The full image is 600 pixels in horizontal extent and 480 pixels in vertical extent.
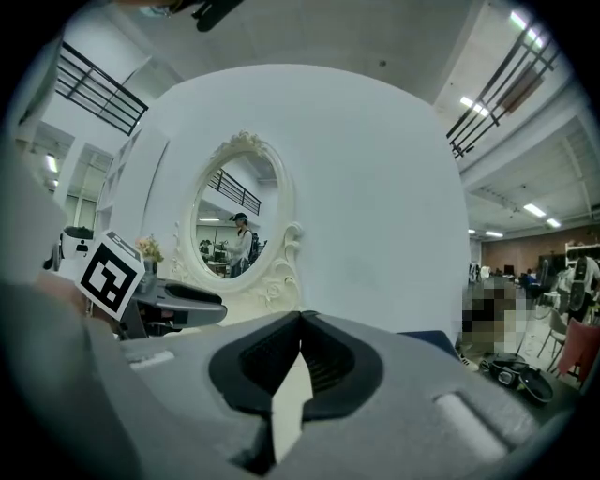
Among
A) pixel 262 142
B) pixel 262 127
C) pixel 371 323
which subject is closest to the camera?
pixel 371 323

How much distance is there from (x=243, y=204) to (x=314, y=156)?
0.361m

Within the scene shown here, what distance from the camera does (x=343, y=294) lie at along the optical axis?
1.513 ft

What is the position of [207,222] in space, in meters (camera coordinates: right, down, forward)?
(-0.443, -0.080, 0.592)

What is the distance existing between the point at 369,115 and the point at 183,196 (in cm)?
101.7

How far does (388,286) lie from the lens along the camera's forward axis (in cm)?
44.1

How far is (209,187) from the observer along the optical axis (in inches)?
24.15

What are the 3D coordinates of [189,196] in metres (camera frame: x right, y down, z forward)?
(-0.553, -0.213, 0.576)

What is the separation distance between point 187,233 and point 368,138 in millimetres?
926

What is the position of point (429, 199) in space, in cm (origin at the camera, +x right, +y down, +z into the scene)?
(52.0, -16.5, 44.9)

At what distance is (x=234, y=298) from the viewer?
48.6cm

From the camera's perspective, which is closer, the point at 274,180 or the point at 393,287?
the point at 393,287

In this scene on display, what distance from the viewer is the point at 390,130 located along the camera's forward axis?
1.639 feet

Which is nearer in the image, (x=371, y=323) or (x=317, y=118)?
(x=371, y=323)

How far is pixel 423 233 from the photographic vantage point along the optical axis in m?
0.440

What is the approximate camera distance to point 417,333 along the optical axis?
0.389 metres

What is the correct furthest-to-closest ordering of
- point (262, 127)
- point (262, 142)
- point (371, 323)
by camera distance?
point (262, 127), point (262, 142), point (371, 323)

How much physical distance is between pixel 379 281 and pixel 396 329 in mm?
203

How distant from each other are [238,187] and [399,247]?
703 millimetres

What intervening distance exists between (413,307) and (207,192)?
3.376ft

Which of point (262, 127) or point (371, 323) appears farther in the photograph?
point (262, 127)

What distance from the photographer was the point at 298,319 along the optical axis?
0.099m

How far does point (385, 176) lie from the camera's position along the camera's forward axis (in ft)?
1.582
